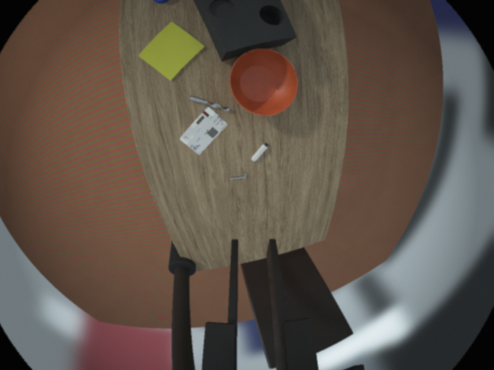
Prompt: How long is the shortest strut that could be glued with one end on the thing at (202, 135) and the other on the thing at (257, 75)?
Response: 0.052 metres

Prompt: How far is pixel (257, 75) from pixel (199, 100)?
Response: 0.121 metres

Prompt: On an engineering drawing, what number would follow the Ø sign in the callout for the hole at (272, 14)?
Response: 0.044 metres

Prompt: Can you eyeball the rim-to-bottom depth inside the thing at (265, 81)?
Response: 0.041 metres

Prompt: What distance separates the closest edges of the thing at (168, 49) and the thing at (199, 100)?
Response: 0.050 metres

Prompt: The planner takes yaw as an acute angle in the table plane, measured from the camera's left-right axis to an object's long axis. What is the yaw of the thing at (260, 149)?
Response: 49°

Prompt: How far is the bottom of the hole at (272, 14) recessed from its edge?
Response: 0.040 metres

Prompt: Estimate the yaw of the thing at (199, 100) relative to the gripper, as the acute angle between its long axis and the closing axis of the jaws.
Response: 21°

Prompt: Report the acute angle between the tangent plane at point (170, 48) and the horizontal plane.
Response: 0°

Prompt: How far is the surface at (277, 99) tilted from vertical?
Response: 41°

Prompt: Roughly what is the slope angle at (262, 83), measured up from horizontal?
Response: 0°

